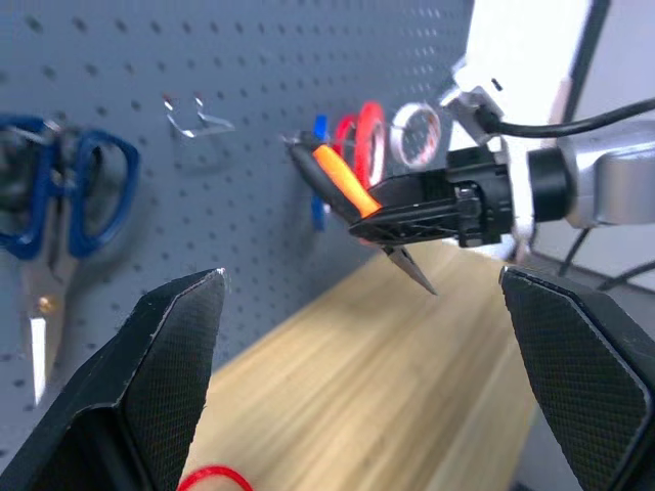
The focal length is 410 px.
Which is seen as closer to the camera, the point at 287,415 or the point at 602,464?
the point at 602,464

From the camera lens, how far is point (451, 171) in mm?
265

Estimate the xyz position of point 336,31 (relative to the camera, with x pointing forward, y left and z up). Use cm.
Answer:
(41.1, -1.0, 22.2)

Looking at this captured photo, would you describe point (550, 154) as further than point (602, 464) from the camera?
Yes

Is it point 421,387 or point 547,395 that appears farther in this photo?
point 421,387

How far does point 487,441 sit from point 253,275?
292mm

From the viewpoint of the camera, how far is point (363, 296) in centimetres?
54.5

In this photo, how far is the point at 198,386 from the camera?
85 mm

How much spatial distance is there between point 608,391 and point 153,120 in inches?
12.04

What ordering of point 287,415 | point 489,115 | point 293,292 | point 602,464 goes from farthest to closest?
point 293,292
point 287,415
point 489,115
point 602,464

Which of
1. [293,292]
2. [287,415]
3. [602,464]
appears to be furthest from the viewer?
[293,292]

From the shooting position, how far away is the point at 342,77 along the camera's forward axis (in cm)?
44.2

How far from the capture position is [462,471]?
1.146ft

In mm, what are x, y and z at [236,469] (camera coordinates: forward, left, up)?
(340, 76, -189)

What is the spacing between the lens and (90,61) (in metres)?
0.25

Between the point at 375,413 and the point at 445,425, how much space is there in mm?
69

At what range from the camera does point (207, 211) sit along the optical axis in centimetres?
35.9

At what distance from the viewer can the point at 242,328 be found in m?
0.48

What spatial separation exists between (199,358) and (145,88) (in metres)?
0.26

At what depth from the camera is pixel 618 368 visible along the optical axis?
2.49 inches

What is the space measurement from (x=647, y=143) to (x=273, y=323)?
422mm

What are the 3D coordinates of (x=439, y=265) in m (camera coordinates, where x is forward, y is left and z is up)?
(0.628, -0.177, -0.029)

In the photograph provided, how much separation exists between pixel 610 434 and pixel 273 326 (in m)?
0.48
